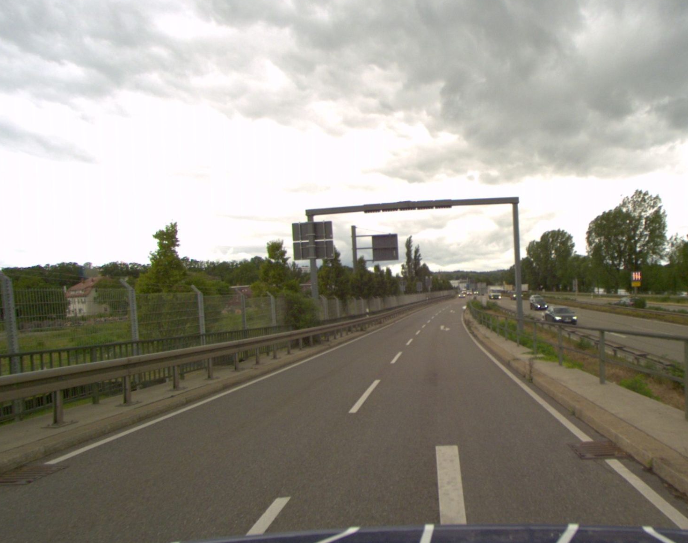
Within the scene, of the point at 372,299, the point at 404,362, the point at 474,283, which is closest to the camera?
the point at 404,362

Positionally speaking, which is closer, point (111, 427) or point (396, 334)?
point (111, 427)

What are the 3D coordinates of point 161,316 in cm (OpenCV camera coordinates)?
(-459, 123, 1225)

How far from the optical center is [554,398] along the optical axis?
6667 millimetres

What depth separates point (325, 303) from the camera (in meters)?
23.9

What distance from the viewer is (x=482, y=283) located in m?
58.1

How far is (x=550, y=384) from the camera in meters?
7.81

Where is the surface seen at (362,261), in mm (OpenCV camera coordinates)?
(1810, -748, 35900)

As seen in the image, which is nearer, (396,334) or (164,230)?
(164,230)

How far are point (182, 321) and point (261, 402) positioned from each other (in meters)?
5.14

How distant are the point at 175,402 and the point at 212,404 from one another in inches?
24.2

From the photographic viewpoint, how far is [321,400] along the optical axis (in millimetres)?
8291

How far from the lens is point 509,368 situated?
10.5 metres

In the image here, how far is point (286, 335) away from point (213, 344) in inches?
134

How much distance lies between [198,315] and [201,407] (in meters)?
3.84

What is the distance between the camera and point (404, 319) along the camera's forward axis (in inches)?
1626

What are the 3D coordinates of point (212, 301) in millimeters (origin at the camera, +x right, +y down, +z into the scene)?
(-3664, 920, 13418)

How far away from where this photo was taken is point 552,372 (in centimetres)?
916

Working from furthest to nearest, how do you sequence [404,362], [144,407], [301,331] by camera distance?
[301,331] → [404,362] → [144,407]

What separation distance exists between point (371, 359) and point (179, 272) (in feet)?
20.8

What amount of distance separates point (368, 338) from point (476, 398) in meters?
16.2

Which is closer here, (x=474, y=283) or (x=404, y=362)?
(x=404, y=362)

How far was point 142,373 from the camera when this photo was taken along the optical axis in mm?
8274
